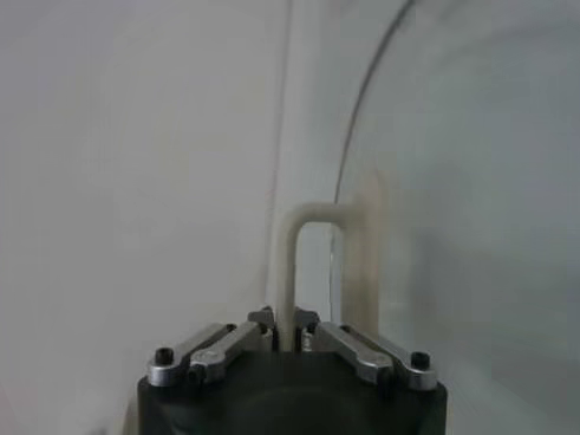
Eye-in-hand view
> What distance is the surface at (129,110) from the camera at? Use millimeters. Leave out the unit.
536
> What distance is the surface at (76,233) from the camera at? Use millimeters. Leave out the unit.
531
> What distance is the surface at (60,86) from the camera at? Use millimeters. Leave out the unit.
514
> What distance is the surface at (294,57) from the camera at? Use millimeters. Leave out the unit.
526
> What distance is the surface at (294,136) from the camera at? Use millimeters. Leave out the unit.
508
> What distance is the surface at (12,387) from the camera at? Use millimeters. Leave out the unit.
526
